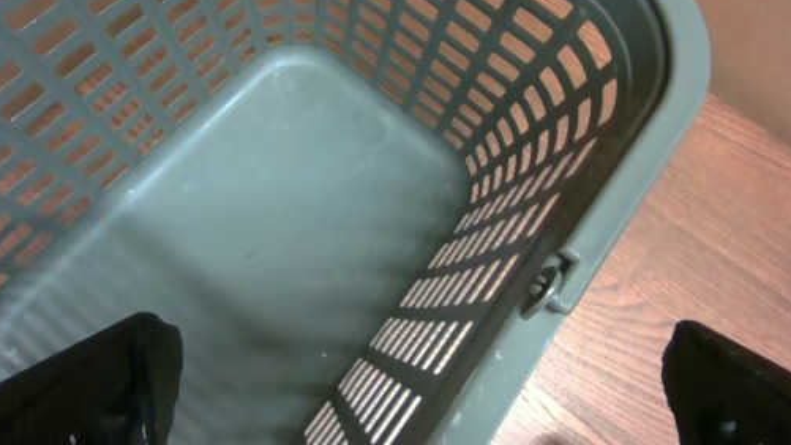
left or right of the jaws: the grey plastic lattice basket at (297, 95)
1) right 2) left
2) left
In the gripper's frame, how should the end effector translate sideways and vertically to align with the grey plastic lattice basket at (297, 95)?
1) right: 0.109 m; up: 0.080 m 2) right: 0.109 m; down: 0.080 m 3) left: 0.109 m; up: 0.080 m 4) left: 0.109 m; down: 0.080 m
4) left: 0.109 m; down: 0.080 m
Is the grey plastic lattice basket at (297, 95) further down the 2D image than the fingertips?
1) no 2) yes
1) no
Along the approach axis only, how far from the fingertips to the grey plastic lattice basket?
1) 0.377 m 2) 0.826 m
1) 0.377 m
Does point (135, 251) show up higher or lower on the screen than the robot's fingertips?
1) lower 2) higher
2) higher
